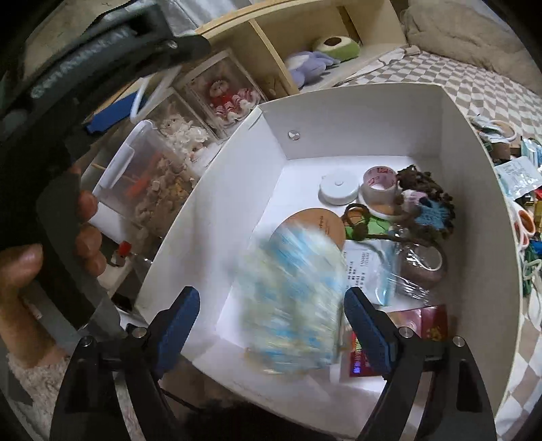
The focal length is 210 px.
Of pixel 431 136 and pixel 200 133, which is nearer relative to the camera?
pixel 431 136

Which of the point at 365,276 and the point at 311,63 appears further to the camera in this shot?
the point at 311,63

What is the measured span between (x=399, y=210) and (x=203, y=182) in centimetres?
21.3

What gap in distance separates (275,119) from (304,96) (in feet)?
0.21

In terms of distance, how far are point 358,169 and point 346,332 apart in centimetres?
22.2

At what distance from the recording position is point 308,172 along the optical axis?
1.032 ft

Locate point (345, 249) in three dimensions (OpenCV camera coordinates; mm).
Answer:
(74, 16, 205)

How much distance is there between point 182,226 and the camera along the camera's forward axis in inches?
7.45

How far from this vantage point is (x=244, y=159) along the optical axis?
25.9cm

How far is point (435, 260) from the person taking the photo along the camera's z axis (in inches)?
5.44

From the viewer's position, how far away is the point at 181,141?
42.3 centimetres

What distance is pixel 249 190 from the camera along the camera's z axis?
0.904 feet

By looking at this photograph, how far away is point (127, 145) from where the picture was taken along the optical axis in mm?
204

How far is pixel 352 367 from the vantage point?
0.453 ft

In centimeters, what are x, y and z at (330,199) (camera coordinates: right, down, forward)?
(7.2, -4.2, 25.3)

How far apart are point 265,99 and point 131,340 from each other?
0.58 meters

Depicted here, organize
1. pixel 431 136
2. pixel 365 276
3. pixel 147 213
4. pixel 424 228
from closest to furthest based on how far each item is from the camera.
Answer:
pixel 424 228 → pixel 365 276 → pixel 431 136 → pixel 147 213

